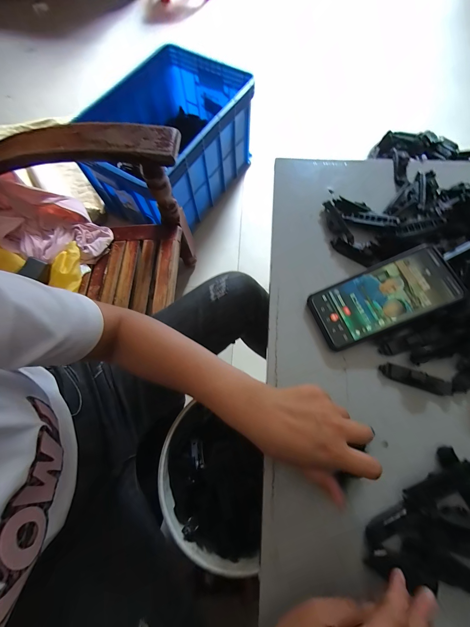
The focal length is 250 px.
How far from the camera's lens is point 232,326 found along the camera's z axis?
1.488ft

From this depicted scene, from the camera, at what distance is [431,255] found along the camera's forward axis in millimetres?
312

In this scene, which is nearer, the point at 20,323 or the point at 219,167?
the point at 20,323

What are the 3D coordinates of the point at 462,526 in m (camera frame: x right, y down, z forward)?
(0.222, 0.208, 0.245)

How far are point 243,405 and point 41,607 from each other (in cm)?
59.9

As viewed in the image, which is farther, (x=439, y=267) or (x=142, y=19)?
(x=142, y=19)

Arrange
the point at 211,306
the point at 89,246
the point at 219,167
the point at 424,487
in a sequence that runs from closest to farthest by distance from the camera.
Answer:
the point at 424,487 < the point at 211,306 < the point at 89,246 < the point at 219,167

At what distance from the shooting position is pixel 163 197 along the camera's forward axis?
61.6 centimetres

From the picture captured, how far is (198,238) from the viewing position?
106.0 centimetres

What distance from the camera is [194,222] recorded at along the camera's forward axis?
1.04 metres

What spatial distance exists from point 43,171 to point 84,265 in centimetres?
85.7

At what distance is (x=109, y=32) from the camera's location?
1.75 meters

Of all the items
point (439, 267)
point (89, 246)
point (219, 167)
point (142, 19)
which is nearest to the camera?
point (439, 267)

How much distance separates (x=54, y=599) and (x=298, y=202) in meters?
0.83

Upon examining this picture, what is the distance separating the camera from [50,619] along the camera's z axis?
447 millimetres

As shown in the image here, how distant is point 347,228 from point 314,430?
0.920 ft

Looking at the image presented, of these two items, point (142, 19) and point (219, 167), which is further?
point (142, 19)

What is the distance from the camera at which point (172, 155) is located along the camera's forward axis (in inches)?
19.67

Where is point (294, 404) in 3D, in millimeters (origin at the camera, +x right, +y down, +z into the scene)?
(57, 88, 243)

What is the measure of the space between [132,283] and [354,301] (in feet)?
1.79

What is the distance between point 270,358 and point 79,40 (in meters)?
2.76

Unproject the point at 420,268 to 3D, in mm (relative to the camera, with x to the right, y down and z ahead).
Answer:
(230, -56, 311)

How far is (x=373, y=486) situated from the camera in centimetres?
26.5
